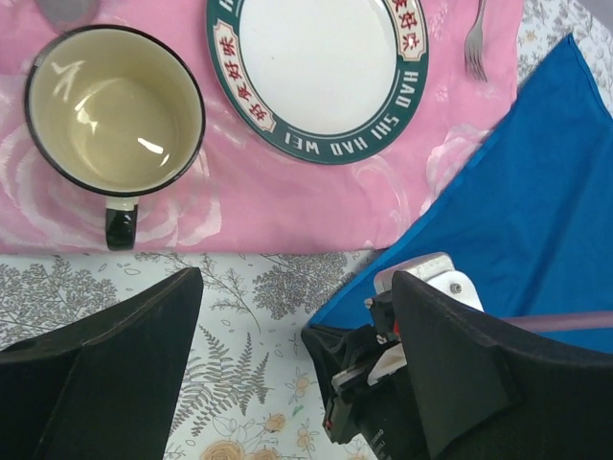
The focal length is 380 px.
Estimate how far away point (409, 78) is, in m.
0.343
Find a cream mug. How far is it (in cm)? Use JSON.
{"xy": [113, 104], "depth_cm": 26.0}
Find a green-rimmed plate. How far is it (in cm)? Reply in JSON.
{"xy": [324, 76], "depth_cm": 32.2}
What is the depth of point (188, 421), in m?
0.320
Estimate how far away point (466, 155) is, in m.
0.392
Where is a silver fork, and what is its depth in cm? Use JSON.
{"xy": [473, 47], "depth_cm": 38.4}
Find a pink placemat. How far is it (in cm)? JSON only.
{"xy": [247, 198], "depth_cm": 30.4}
